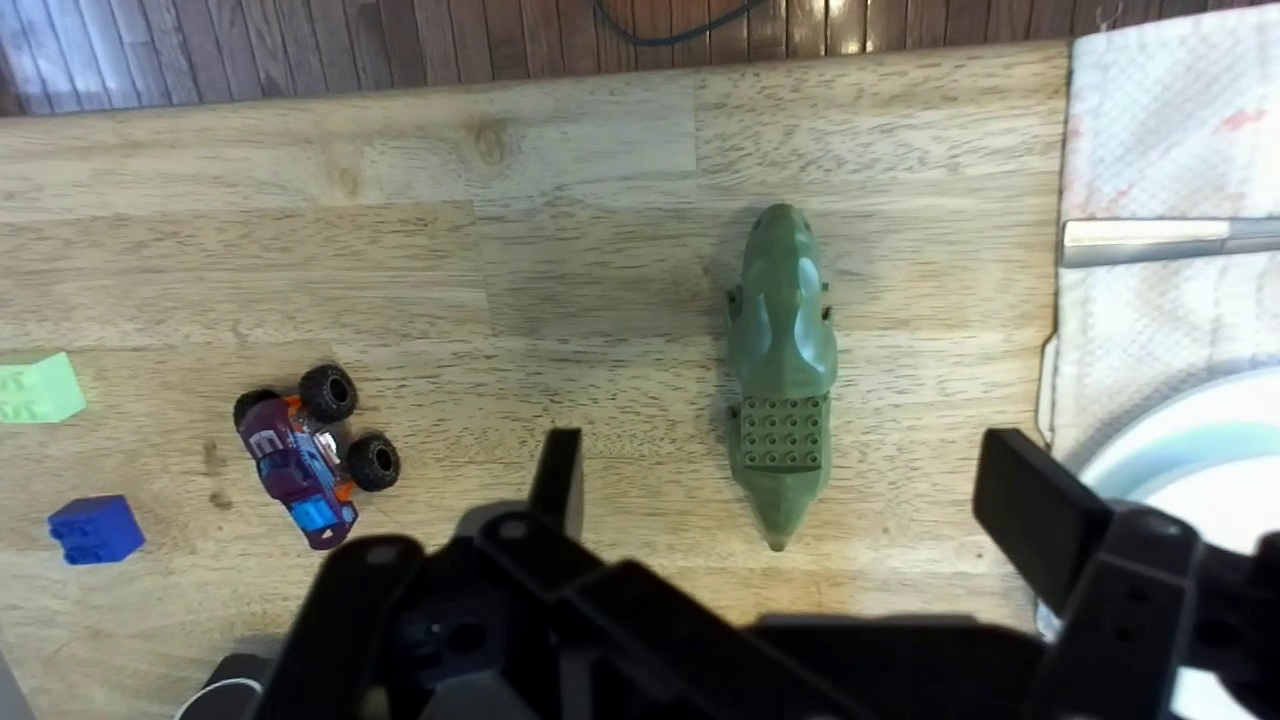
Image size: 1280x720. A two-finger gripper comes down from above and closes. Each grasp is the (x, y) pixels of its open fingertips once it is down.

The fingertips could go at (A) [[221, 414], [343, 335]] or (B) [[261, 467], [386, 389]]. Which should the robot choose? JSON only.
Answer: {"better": "B", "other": "slips"}

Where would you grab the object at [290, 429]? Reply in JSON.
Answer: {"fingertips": [[269, 372], [384, 508]]}

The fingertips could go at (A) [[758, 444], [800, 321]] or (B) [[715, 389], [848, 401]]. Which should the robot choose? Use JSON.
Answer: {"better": "B", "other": "too_narrow"}

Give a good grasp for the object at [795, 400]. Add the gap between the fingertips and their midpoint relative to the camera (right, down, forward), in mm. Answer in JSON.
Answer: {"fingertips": [[708, 383], [851, 386]], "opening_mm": 59, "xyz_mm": [56, 9, 308]}

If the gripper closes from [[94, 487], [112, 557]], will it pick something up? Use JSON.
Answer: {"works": true}

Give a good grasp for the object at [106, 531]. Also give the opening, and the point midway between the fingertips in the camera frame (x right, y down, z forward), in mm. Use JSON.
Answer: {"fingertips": [[62, 484], [145, 564]], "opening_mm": 62, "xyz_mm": [-303, 90, 412]}

